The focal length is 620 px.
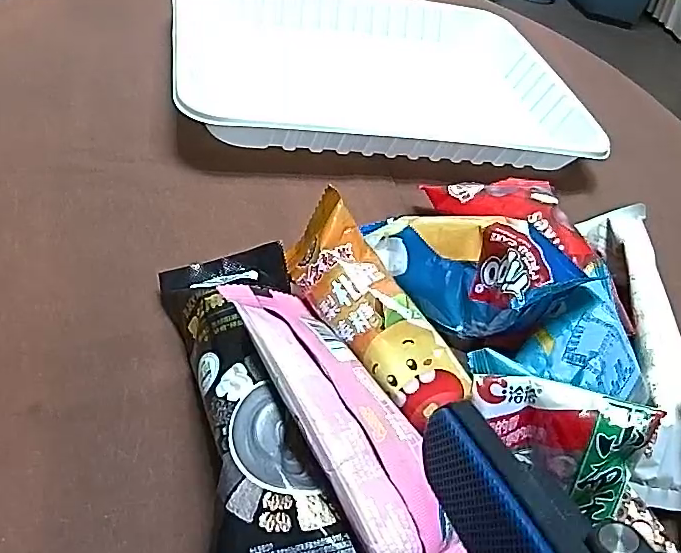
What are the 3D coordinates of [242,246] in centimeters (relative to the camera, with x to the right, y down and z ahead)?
(-4.8, -1.5, 29.8)

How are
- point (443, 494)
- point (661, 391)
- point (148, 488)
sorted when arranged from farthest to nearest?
point (661, 391)
point (148, 488)
point (443, 494)

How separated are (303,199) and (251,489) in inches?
7.18

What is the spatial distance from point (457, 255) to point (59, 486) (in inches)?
7.11

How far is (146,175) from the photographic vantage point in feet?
1.039

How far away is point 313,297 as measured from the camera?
0.243 m

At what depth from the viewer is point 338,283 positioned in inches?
9.37

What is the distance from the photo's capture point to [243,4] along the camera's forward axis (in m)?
0.438

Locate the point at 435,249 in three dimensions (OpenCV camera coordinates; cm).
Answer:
(4.1, -1.1, 26.5)

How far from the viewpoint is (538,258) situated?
0.778 feet

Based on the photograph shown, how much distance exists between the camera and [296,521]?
7.01 inches

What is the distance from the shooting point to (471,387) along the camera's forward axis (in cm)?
21.4

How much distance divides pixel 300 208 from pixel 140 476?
0.167 m

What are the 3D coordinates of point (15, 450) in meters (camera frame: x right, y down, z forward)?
(-0.118, 0.068, 0.202)

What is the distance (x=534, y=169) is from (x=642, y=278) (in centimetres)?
13.5

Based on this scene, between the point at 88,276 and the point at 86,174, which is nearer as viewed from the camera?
the point at 88,276

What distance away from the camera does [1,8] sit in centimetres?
41.3

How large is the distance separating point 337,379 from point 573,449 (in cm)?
8.6

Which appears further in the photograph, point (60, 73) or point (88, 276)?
point (60, 73)

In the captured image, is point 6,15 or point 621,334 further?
point 6,15

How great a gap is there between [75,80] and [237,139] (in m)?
0.126

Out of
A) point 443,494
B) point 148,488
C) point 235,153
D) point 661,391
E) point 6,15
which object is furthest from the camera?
point 6,15

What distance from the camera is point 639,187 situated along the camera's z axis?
42.4cm
